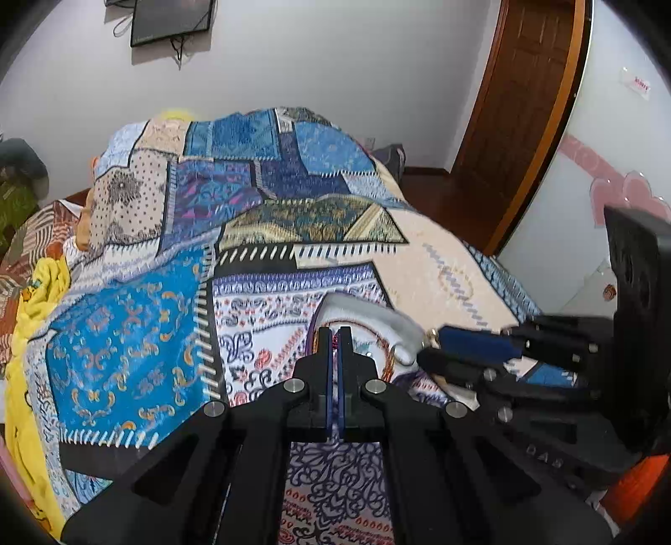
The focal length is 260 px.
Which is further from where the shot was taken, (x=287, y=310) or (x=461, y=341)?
(x=287, y=310)

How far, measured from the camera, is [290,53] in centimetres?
96.2

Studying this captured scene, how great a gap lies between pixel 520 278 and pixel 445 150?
1374 mm

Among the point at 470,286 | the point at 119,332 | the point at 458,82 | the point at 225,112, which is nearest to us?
the point at 119,332

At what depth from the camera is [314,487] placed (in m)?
0.123

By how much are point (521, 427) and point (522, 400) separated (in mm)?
17

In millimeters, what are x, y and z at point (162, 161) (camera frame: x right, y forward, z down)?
(-376, 429, -236)

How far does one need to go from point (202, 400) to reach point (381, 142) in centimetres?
183.0

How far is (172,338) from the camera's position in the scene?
0.601 ft

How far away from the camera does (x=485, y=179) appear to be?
5.311ft

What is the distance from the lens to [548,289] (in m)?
0.863

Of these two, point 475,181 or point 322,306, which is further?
point 475,181

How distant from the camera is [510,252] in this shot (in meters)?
1.065

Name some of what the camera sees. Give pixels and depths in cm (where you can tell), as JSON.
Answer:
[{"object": "box", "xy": [369, 312], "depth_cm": 20.7}, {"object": "thin red cord", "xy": [334, 343]}, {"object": "wooden door", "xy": [524, 105], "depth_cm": 110.6}]

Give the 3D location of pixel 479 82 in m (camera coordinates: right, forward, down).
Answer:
(1.117, 1.364, -1.457)

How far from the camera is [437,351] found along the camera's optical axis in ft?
0.439

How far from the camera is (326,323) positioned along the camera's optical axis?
0.187 metres

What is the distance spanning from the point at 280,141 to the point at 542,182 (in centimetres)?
107.7
